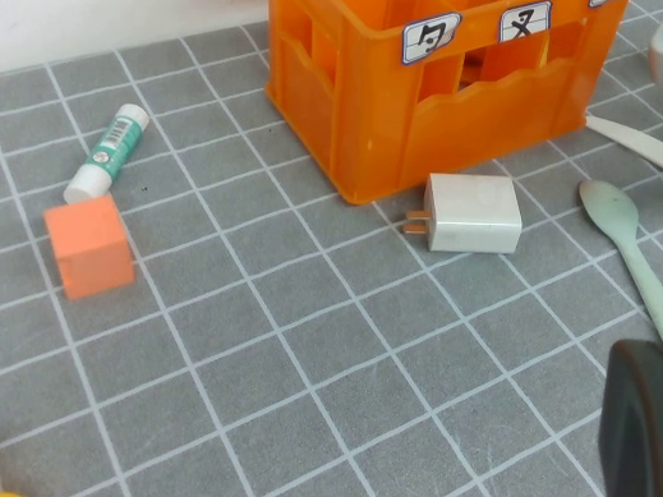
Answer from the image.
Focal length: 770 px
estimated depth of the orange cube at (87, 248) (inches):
16
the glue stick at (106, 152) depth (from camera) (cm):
49
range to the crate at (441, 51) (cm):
44
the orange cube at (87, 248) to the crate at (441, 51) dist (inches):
9
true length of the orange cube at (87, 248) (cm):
5
